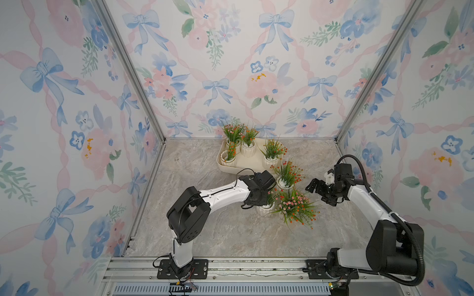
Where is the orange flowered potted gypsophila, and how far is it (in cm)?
(229, 155), 102.9 cm
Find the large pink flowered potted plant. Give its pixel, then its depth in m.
(295, 207), 0.763 m
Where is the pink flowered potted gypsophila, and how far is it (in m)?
(232, 133), 1.042 m
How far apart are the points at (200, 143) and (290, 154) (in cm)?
58.5
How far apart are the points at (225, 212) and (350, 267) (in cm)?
54.5
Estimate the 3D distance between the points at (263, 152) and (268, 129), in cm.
27.4
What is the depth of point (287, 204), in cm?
77.4
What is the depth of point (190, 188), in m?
0.509
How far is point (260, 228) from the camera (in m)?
0.868
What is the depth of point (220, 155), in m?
1.041
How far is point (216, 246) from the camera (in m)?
0.818
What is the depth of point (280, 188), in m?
0.924
